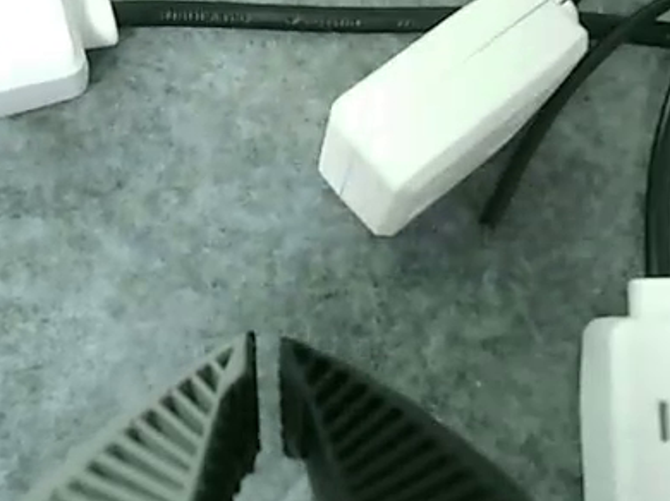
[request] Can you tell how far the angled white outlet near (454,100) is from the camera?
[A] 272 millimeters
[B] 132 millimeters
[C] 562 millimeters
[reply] [B] 132 millimeters
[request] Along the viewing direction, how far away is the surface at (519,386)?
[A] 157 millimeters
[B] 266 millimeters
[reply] [A] 157 millimeters
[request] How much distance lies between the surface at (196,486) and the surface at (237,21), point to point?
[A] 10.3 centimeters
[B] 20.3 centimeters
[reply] [A] 10.3 centimeters
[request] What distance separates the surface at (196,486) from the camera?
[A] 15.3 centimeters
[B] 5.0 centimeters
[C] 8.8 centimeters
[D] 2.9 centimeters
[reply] [C] 8.8 centimeters
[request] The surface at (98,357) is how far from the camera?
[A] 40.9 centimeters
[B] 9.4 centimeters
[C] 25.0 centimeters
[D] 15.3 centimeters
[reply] [D] 15.3 centimeters
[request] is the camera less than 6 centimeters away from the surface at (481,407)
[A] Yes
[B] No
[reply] [B] No
